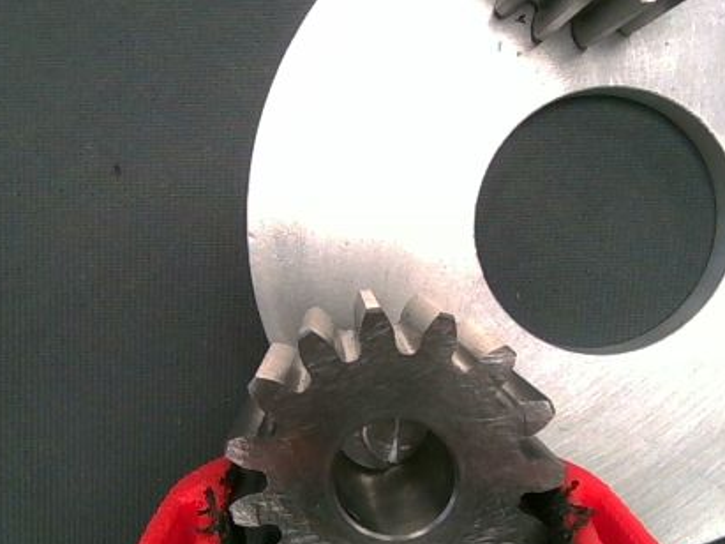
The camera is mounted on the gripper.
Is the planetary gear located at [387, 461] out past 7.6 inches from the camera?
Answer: Nope.
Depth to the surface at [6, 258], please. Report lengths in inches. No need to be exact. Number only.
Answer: 5
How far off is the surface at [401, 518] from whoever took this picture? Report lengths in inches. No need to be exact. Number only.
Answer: 3
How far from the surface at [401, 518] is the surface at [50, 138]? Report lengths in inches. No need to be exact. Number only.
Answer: 4
